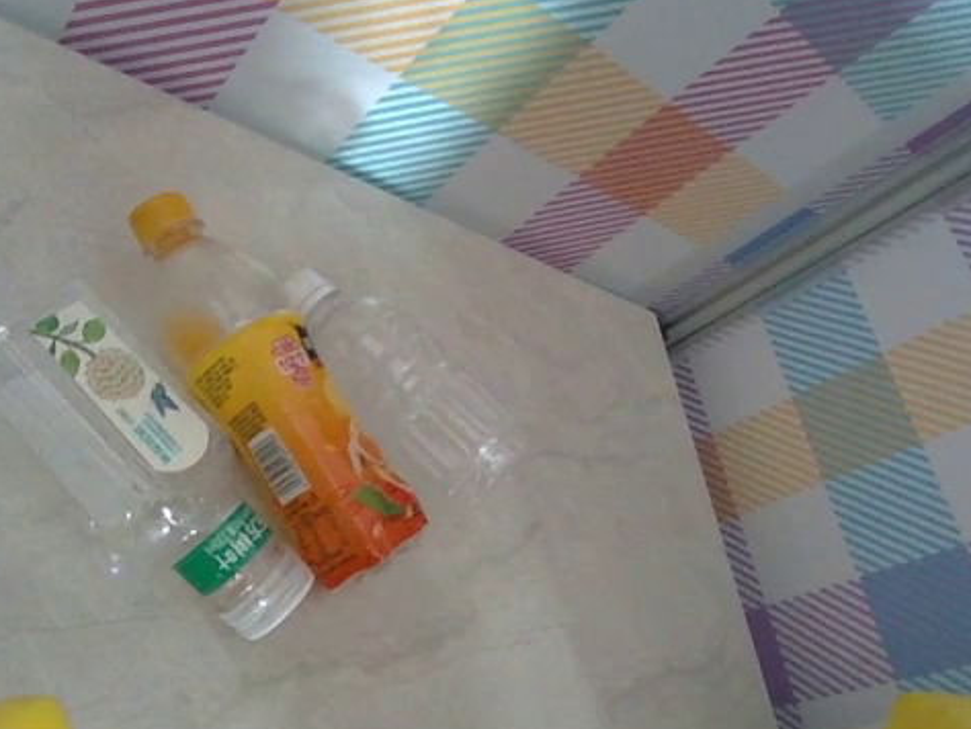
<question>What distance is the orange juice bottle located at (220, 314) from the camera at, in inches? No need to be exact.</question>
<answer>15</answer>
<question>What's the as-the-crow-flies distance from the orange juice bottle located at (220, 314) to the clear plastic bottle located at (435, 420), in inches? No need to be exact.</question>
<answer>5</answer>
